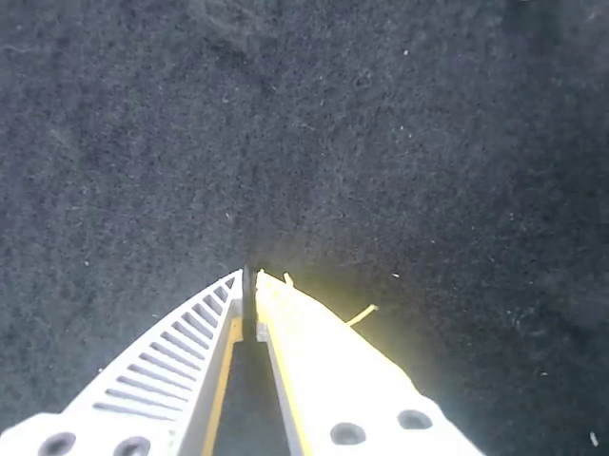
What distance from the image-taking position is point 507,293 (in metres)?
0.118

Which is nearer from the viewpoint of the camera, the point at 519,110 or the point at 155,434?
the point at 155,434

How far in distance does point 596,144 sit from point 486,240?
39 millimetres

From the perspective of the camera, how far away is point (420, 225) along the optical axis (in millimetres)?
121

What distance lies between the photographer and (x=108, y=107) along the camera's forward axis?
0.425 feet

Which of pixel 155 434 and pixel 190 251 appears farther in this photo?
pixel 190 251

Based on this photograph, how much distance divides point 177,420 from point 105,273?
68 mm

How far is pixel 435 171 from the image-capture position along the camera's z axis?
0.395 feet

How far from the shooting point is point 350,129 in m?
0.123

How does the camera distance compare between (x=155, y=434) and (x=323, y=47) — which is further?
(x=323, y=47)

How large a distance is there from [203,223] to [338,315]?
0.047 metres

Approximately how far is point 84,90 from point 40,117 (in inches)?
0.62

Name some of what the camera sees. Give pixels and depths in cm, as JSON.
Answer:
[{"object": "black cloth", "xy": [400, 142], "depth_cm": 12.2}]

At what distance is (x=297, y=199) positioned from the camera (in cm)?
12.4

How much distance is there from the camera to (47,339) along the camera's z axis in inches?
5.09

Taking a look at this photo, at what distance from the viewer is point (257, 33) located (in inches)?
4.96

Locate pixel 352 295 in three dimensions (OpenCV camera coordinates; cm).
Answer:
(1.7, 2.1, 12.2)

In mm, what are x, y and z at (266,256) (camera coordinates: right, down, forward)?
(-7, 10, 124)
